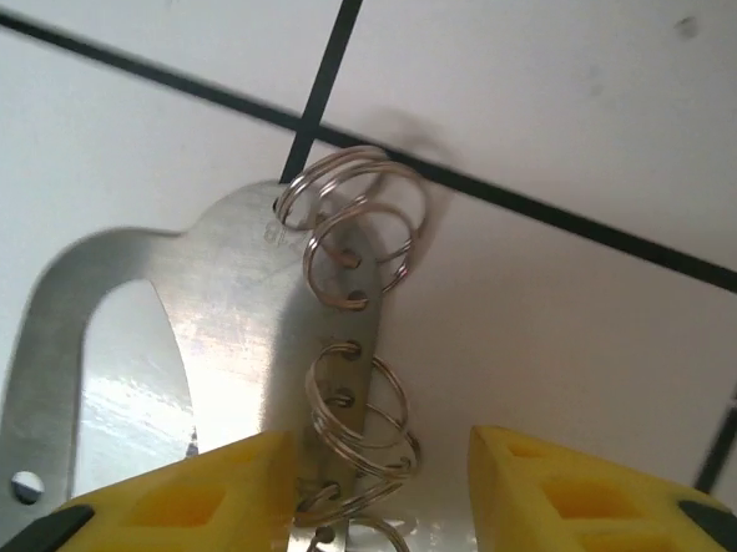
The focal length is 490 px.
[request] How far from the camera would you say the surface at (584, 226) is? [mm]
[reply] 96 millimeters.
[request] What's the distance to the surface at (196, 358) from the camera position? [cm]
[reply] 10.7 centimeters.
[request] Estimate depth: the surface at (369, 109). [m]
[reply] 0.099 meters.
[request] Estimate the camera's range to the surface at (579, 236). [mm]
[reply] 96 millimeters.
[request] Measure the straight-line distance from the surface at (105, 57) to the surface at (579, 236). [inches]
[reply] 4.2 inches.
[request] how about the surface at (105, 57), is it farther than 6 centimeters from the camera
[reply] Yes.
